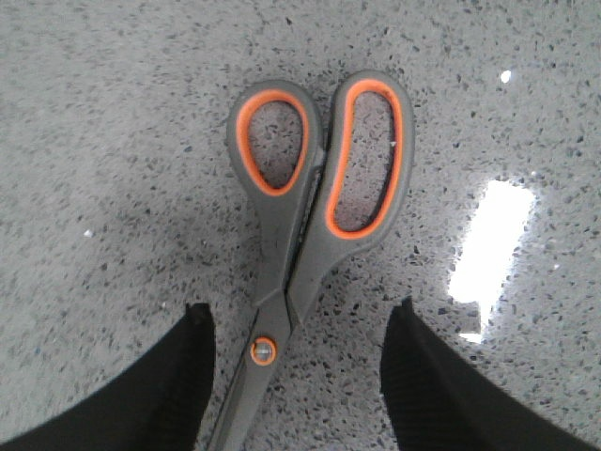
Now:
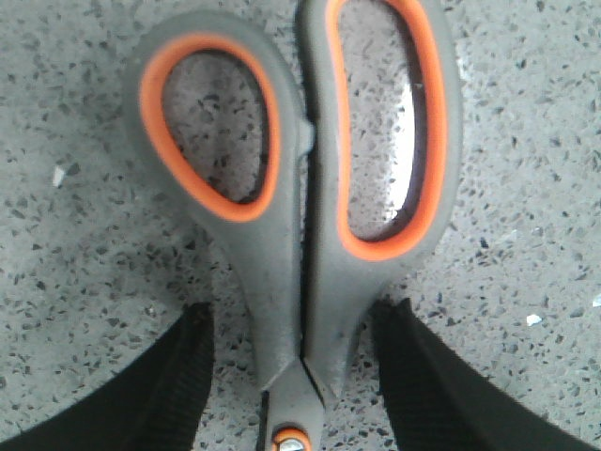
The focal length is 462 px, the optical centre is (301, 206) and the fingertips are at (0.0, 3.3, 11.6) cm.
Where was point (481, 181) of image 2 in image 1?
[420, 210]
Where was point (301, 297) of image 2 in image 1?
[295, 252]
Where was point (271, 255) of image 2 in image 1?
[283, 219]
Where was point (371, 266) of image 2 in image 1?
[339, 241]
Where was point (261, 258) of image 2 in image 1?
[276, 220]
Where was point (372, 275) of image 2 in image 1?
[338, 247]
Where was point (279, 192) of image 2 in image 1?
[297, 184]
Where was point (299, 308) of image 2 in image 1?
[291, 259]
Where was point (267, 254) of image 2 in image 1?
[280, 218]
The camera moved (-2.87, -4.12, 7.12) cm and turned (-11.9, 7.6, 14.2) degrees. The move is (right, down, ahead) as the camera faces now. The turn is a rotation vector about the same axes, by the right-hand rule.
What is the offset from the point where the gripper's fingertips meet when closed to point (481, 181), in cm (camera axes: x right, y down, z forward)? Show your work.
Same point in image 1: (420, 210)
Lens distortion: small
With the camera's turn undone = (420, 210) rotated by (11.9, -7.6, -14.2) degrees = (345, 93)
Parallax in x = 345 − 481 = -136 px
Pixels from centre = 345 − 301 = 44 px
Depth = (focal length × move right − pixels from centre × move ahead) / parallax = (462 × (-2.87) − 44 × 7.12) / (-136) = (-1325.94 − 313.28) / (-136) = -1639.22 / (-136) = 12.1 cm
Right of the camera = (x − centre x) × depth / focal length = (481 − 301) × 12.1 / 462 = 4.7 cm
Down from the camera = (y − centre y) × depth / focal length = (181 − 206) × 12.1 / 462 = -0.7 cm
From the fingertips = (right, down, depth) − fingertips = (4.7, -0.7, 12.1) − (0.0, 3.3, 11.6) = (4.7, -4.0, 0.5) cm
If I closed now, would that point be between the fingertips? no
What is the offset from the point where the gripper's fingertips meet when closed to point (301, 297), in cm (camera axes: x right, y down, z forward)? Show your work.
Same point in image 1: (295, 252)
Lens distortion: small
With the camera's turn undone = (295, 252) rotated by (11.9, -7.6, -14.2) degrees = (233, 164)
Parallax in y = 164 − 297 = -133 px
Pixels from centre = 164 − 206 = -42 px
Depth = (focal length × move down − pixels from centre × move ahead) / parallax = (462 × (-4.12) − (-42) × 7.12) / (-133) = (-1903.44 − (-299.04)) / (-133) = -1604.4 / (-133) = 12.1 cm
Right of the camera = (x − centre x) × depth / focal length = (301 − 301) × 12.1 / 462 = 0.0 cm
Down from the camera = (y − centre y) × depth / focal length = (297 − 206) × 12.1 / 462 = 2.4 cm
From the fingertips = (right, down, depth) − fingertips = (0.0, 2.4, 12.1) − (0.0, 3.3, 11.6) = (0.0, -0.9, 0.5) cm
If I closed now, would that point be between the fingertips? maybe
